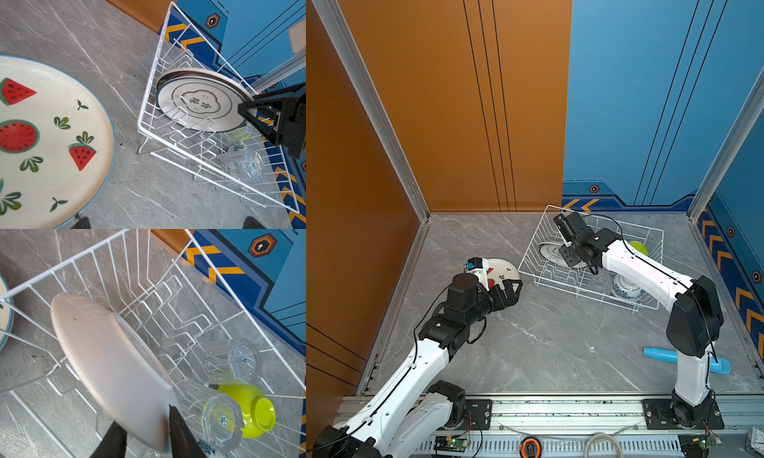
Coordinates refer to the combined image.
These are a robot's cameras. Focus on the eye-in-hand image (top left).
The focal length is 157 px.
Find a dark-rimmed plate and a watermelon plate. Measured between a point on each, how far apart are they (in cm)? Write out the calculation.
Dark-rimmed plate: at (191, 106), depth ≈ 32.2 cm
Watermelon plate: at (15, 144), depth ≈ 18.1 cm
Difference across the image ≈ 23.5 cm
Depth difference = 32.2 - 18.1 = 14.1 cm
Total distance = √(difference across the image² + depth difference²) = √(23.5² + 14.1²) = 27.4 cm
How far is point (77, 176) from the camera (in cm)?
20.6
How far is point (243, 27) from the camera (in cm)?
54.6
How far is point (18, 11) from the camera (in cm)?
25.6
